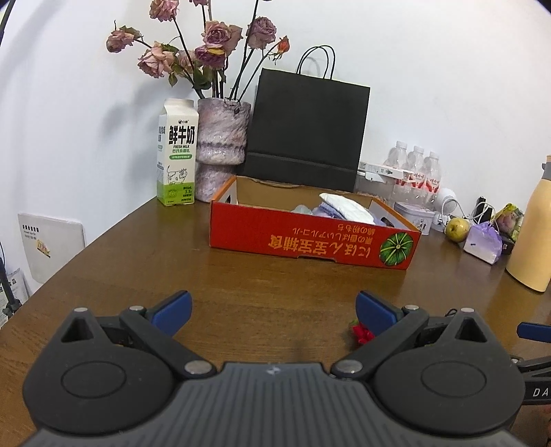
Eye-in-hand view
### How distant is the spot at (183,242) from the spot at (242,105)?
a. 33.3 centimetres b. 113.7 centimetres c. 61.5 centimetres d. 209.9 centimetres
a

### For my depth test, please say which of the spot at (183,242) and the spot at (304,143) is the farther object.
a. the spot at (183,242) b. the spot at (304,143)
b

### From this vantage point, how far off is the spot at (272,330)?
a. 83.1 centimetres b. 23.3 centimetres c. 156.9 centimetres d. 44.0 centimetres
b

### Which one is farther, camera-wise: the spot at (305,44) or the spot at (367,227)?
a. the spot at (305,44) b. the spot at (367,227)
a

